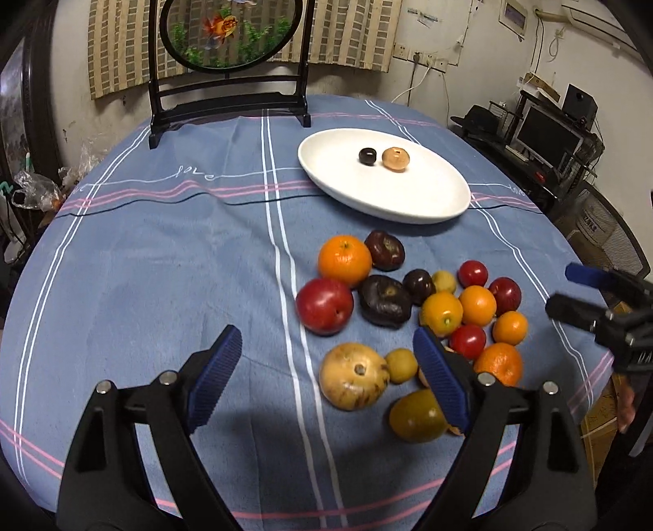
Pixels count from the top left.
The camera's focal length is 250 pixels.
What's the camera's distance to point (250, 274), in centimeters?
Approximately 20.7 cm

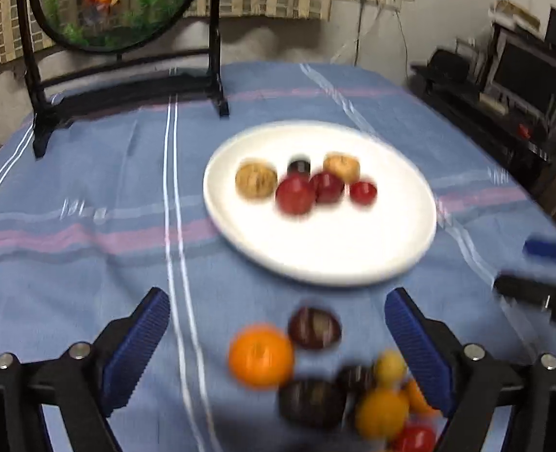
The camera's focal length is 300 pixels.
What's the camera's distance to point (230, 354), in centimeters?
Approximately 18.7 cm

